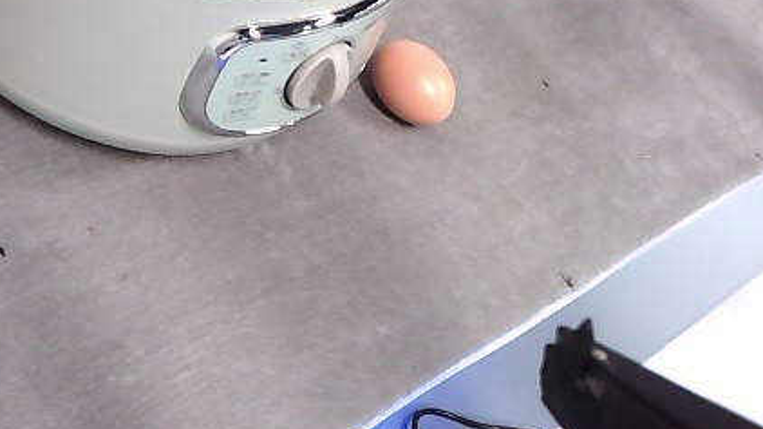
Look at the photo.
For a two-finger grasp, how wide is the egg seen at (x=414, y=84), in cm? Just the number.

5.1

